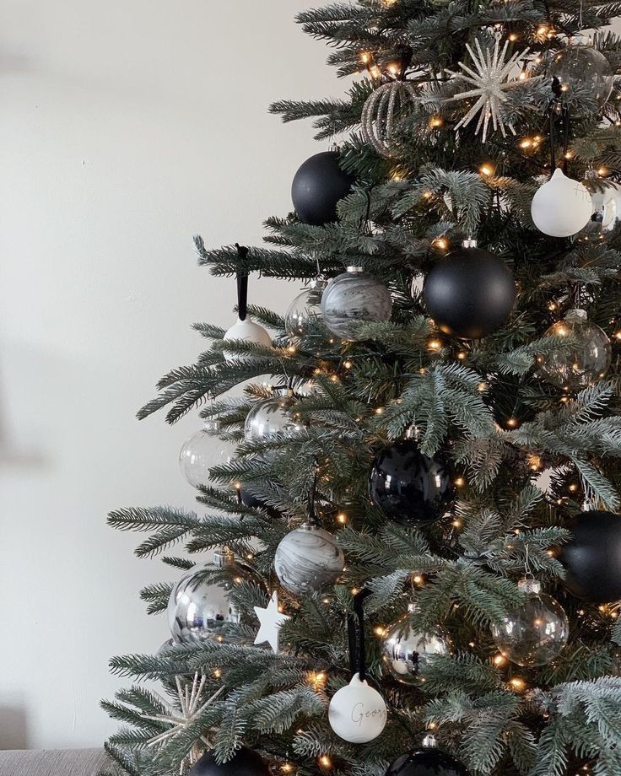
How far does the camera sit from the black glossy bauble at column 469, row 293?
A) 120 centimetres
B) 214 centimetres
A
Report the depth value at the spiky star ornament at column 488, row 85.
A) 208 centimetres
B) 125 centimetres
B
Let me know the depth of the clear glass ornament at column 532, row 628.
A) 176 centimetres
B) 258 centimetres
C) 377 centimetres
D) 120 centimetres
D
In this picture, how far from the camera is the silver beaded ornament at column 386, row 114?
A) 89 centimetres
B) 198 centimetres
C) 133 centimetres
C
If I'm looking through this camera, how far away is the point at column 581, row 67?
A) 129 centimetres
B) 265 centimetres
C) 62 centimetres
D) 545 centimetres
A
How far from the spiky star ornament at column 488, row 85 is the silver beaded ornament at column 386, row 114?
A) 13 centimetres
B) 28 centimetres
A
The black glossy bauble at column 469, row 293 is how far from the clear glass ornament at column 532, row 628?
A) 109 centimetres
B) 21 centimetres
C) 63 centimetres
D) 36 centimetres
D
